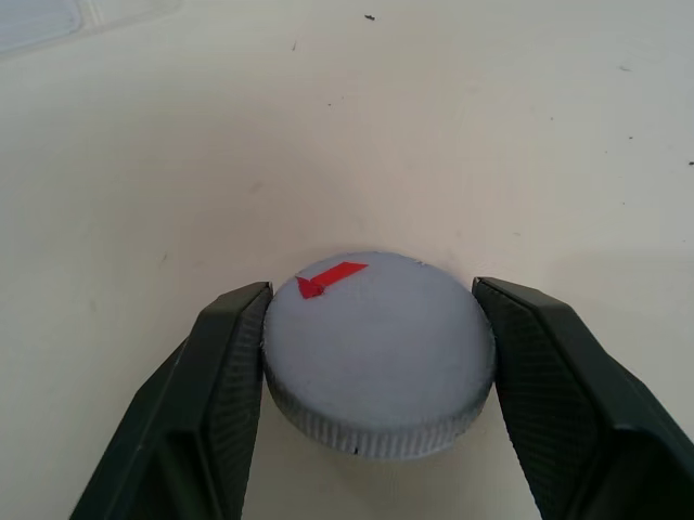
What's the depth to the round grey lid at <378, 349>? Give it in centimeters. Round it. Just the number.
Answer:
8
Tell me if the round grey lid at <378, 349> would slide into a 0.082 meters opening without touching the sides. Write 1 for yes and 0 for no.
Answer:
1
